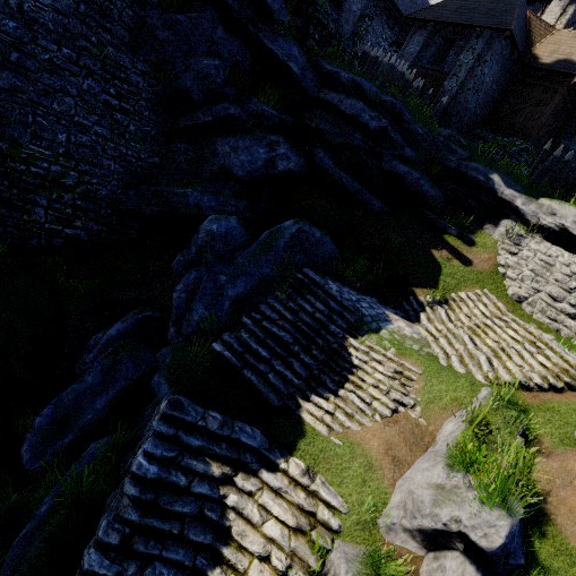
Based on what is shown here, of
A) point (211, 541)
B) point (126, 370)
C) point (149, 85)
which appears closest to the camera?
point (211, 541)

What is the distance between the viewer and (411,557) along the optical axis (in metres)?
5.97

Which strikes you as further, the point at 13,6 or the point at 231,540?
the point at 13,6

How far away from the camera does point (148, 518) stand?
239 inches

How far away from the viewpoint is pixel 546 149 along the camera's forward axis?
15.2 metres

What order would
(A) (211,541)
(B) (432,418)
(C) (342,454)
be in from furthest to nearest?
1. (B) (432,418)
2. (C) (342,454)
3. (A) (211,541)

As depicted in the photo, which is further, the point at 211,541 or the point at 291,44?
the point at 291,44

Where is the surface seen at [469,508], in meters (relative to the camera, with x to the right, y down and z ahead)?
(2.97, 3.60, 5.82)

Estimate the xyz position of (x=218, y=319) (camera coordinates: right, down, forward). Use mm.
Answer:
(-1851, 850, 10045)

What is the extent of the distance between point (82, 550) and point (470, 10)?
27260mm

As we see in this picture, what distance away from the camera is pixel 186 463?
6684mm

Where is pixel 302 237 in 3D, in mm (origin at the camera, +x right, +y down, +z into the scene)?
(514, -1681, 11805)

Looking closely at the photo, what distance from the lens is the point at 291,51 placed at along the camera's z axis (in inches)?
522

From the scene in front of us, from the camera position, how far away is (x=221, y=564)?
6.20 metres

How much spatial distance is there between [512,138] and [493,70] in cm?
377

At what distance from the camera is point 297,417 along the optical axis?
27.1ft

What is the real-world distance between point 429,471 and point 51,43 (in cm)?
1543

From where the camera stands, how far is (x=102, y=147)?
13.2 m

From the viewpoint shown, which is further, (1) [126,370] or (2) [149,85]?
(2) [149,85]

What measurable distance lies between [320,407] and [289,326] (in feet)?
7.56

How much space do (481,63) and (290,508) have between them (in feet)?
72.5

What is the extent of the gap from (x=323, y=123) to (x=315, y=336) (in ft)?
29.2

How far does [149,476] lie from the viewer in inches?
250
